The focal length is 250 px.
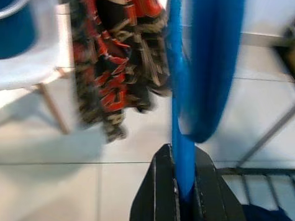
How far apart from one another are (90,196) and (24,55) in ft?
1.690

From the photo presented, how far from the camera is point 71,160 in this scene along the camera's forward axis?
0.941 metres

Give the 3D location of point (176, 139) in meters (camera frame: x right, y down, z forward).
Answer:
(0.009, 0.009, 0.077)

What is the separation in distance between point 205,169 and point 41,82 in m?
0.813

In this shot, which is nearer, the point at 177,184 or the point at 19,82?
the point at 177,184

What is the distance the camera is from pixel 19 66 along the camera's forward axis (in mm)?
778

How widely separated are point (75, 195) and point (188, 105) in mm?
897

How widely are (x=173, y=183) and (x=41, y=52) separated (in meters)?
0.842

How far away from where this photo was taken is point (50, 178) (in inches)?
35.12

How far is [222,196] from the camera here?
6.9 centimetres

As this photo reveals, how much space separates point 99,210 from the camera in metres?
0.857

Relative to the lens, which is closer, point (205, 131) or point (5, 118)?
point (205, 131)

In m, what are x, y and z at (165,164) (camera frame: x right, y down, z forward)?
(0.005, 0.017, 0.077)

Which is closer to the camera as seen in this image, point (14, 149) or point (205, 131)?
point (205, 131)

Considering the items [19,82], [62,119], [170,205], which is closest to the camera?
[170,205]

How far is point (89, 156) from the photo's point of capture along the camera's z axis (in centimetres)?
96.0

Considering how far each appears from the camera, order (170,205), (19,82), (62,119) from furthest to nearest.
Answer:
(62,119) → (19,82) → (170,205)

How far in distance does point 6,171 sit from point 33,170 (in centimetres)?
8.7

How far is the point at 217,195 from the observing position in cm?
6.9

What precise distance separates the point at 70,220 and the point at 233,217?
0.884 m

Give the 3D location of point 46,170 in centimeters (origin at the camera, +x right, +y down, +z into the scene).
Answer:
(-36.1, 21.7, 90.5)

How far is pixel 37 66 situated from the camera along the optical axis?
78.2cm

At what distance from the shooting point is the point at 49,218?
827 mm
